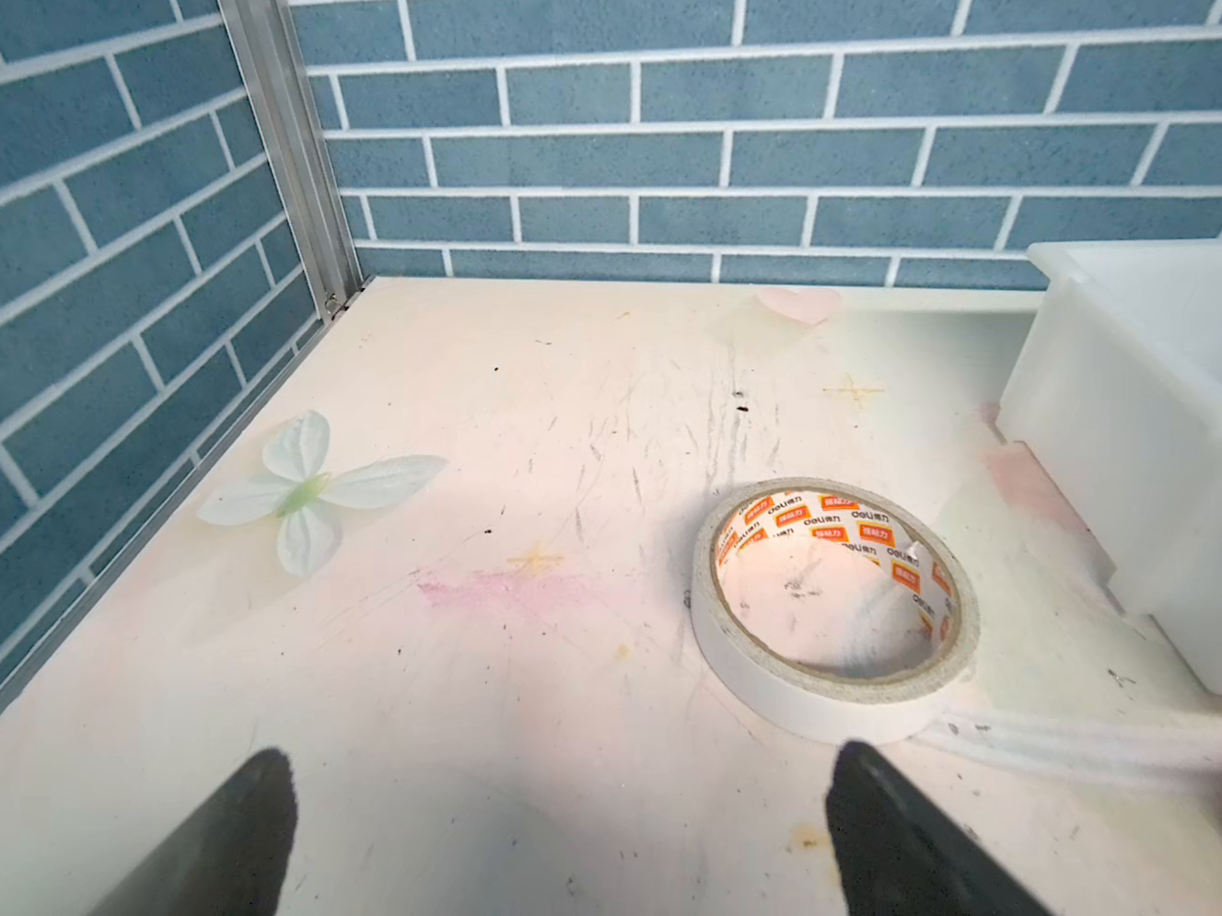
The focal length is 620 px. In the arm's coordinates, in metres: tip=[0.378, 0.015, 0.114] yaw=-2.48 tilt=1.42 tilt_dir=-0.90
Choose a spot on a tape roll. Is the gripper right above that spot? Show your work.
Tape roll: at (829, 706)
Going straight down, the gripper lands: below the picture
Gap right in the picture ~ 0.079 m
Gap up in the picture ~ 0.055 m
Picture right, in the arm's axes = (cos(yaw), sin(yaw)) = (cos(-2.48), sin(-2.48)) = (-0.789, -0.614)
Picture up, in the arm's axes = (-sin(yaw), cos(yaw)) = (0.614, -0.789)
Move = gap right * picture right + gap up * picture up = 0.079 * (-0.789, -0.614) + 0.055 * (0.614, -0.789) = (-0.029, -0.092) m
Goal = tip + move = (0.378, 0.015) + (-0.029, -0.092) = (0.349, -0.077) m
Length of the move = sqrt((-0.029)**2 + (-0.092)**2) = 0.096 m
Lined up (within 0.02 m)? 0.096 >= 0.02, so no
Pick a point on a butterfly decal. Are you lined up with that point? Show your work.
Butterfly decal: at (295, 492)
Going straight down, the gripper lands: below the picture
Gap right in the picture ~ -0.135 m
Gap up in the picture ~ 0.176 m
Picture right, in the arm's axes = (cos(yaw), sin(yaw)) = (cos(-2.48), sin(-2.48)) = (-0.789, -0.614)
Picture up, in the arm's axes = (-sin(yaw), cos(yaw)) = (0.614, -0.789)
Move = gap right * picture right + gap up * picture up = -0.135 * (-0.789, -0.614) + 0.176 * (0.614, -0.789) = (0.215, -0.056) m
Goal = tip + move = (0.378, 0.015) + (0.215, -0.056) = (0.593, -0.041) m
Length of the move = sqrt(0.215**2 + (-0.056)**2) = 0.222 m
Lined up (within 0.02 m)? 0.222 >= 0.02, so no
